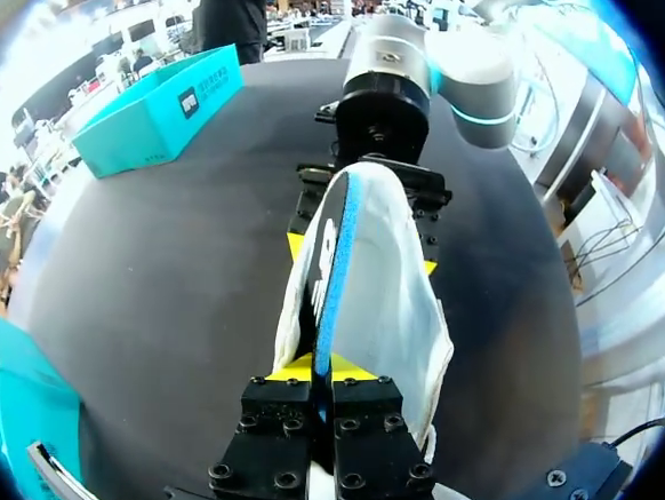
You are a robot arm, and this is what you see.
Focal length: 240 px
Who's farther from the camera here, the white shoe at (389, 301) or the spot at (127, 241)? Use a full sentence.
Checking the white shoe at (389, 301) against the spot at (127, 241), the farther from the camera turns out to be the spot at (127, 241).

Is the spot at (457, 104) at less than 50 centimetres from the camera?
Yes

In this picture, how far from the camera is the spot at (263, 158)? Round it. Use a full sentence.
The spot at (263, 158) lies at roughly 33 centimetres from the camera.

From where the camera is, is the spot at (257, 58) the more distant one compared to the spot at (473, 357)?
Yes

